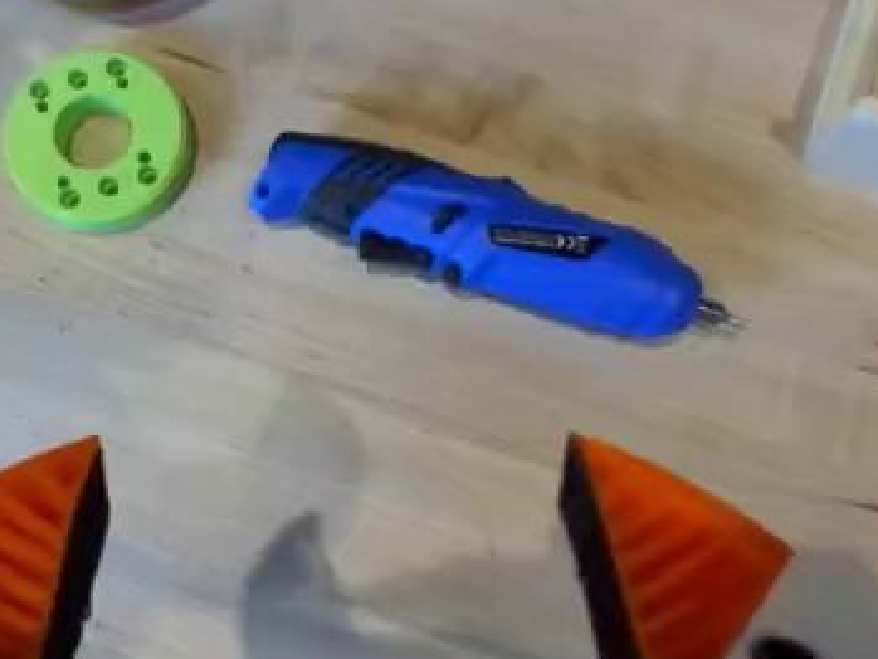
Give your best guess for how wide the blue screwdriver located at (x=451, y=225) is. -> 5.2 centimeters
